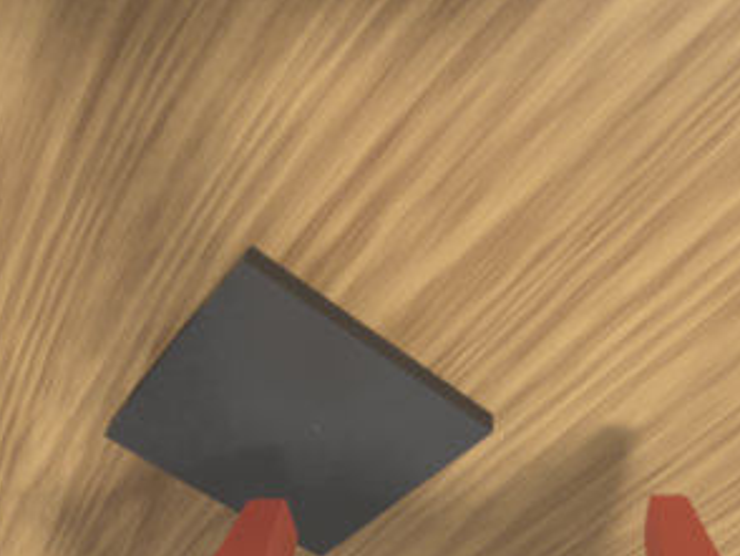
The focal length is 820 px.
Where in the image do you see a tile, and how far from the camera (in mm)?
[293,408], 158 mm

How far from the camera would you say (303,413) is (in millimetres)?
159

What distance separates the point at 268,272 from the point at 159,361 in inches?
1.26

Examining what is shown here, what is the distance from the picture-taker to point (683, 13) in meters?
0.111

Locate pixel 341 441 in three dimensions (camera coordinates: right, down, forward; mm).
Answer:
(-6, 33, 162)

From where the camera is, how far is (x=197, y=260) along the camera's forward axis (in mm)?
147

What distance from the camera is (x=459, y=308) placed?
147mm

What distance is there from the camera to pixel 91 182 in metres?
0.140

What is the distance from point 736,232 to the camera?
13.0 cm

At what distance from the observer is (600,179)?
129 mm

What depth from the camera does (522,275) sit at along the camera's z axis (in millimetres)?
141

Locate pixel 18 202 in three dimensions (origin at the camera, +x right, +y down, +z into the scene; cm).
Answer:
(-6.5, -1.5, 14.4)
